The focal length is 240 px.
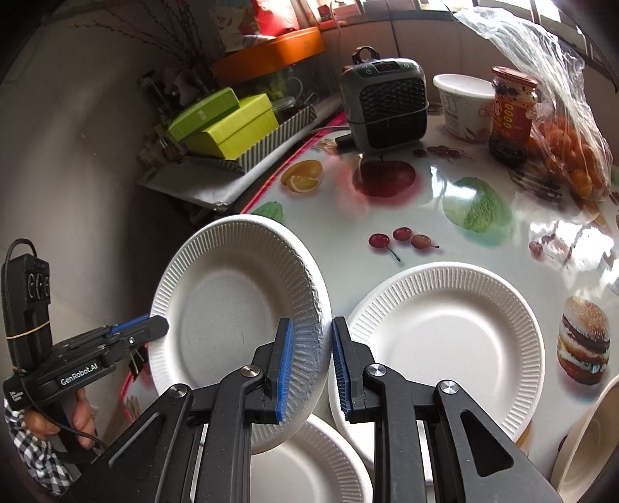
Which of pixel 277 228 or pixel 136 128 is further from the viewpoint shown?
pixel 136 128

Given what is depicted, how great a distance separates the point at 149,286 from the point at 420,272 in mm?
1103

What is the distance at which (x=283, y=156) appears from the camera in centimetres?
46.6

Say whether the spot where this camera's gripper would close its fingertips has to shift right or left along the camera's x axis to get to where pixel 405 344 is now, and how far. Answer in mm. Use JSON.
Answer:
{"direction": "right", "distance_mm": 75}

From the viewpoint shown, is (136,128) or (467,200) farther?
(136,128)

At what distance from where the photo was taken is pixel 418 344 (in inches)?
6.46

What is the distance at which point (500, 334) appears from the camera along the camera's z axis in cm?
13.9

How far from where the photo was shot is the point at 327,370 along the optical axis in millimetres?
113

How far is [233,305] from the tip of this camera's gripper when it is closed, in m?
0.07

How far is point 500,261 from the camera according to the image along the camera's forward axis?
0.17 m

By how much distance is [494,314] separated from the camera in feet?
0.48

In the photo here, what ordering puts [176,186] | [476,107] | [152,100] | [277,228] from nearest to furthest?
[277,228]
[476,107]
[176,186]
[152,100]

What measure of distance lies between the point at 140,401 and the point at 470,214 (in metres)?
0.46

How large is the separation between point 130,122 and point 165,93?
0.19 metres

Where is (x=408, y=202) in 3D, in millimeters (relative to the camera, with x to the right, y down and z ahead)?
(112, -68, 245)

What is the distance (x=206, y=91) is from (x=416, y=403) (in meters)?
0.90

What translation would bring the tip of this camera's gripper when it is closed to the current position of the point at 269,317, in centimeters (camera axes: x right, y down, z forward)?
(-2.6, -0.2, 2.0)

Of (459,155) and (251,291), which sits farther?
(459,155)

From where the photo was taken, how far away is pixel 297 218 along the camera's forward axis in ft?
0.94

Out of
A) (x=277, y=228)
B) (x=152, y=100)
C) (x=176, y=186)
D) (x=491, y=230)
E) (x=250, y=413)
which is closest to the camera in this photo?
(x=250, y=413)

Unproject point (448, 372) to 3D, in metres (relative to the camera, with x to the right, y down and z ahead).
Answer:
(0.105, 0.082, 0.143)

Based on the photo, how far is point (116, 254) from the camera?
753mm

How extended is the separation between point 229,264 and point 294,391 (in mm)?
110

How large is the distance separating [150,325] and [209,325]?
2.21 inches

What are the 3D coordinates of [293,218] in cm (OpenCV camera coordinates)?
(-1.8, -5.5, 29.0)

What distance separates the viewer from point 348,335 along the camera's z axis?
0.10 m

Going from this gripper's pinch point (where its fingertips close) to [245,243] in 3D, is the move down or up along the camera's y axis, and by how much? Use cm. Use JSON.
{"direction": "up", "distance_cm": 5.1}
